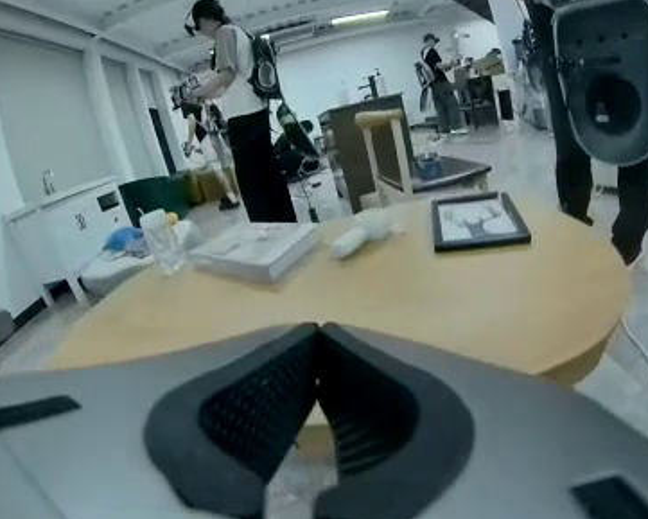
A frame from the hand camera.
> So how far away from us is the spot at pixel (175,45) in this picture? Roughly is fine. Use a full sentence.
The spot at pixel (175,45) lies at roughly 3.4 m from the camera.
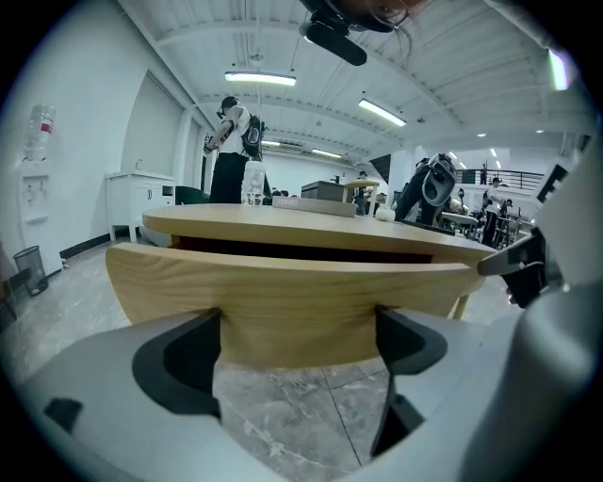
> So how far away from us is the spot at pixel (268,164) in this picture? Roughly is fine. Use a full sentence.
The spot at pixel (268,164) lies at roughly 5.0 m from the camera.
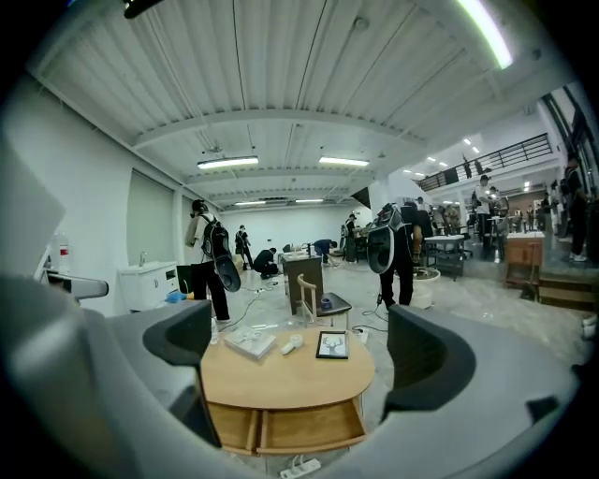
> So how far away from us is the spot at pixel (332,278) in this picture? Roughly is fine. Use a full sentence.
The spot at pixel (332,278) lies at roughly 3.3 m from the camera.
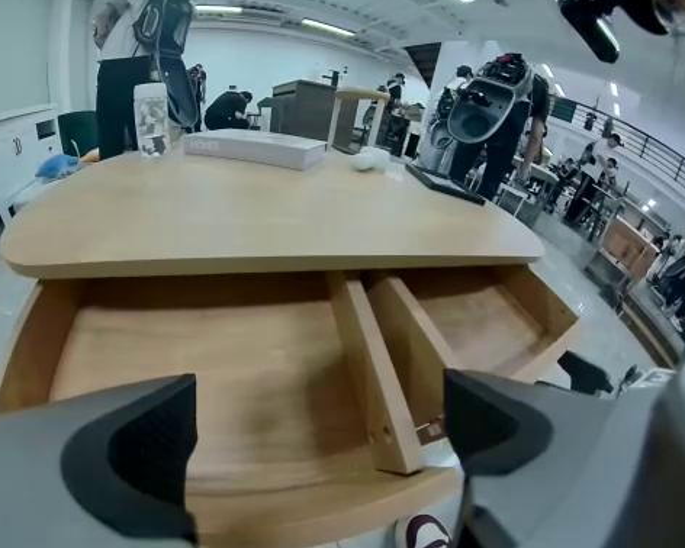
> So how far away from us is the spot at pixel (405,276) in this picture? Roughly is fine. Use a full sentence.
The spot at pixel (405,276) lies at roughly 0.3 m from the camera.
